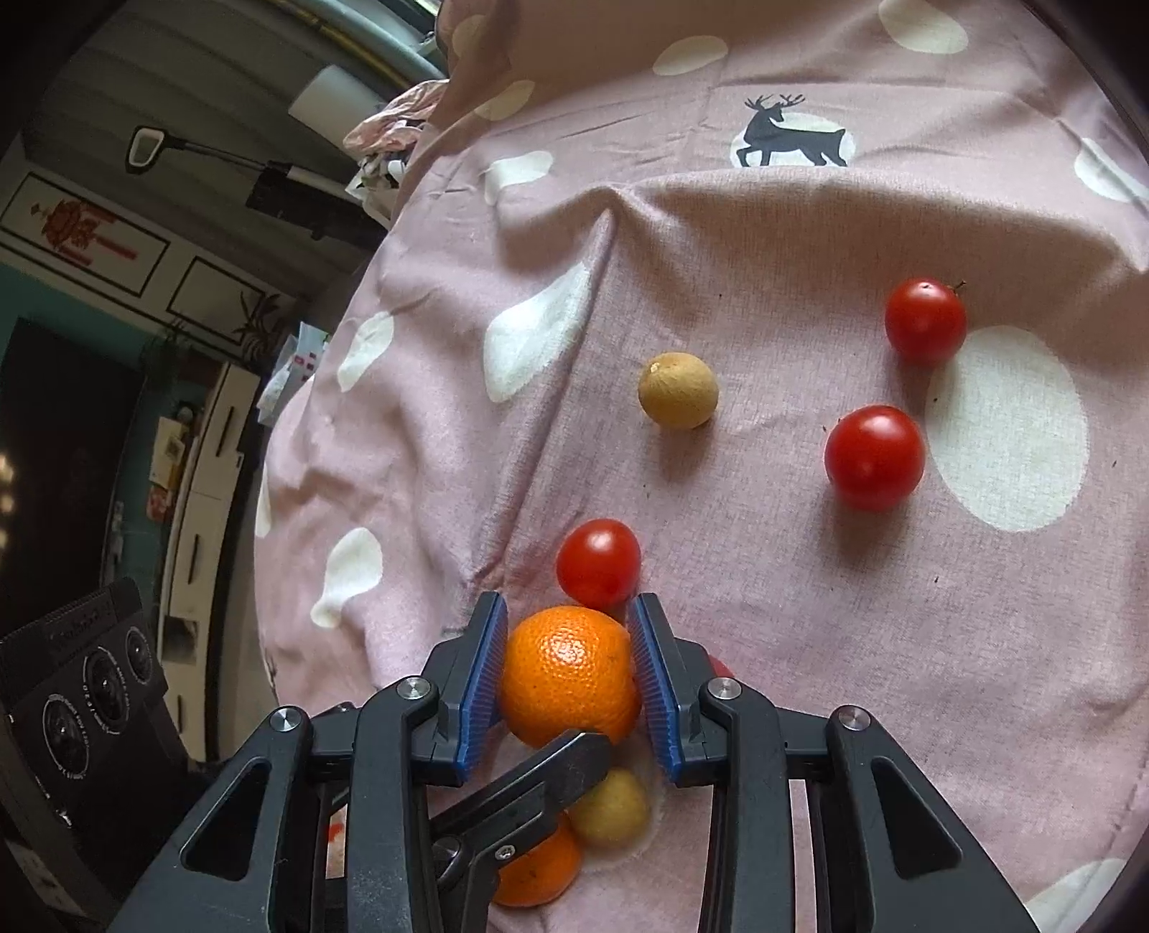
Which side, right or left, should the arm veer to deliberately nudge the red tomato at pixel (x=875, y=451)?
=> right
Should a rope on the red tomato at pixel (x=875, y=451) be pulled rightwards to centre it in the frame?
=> no
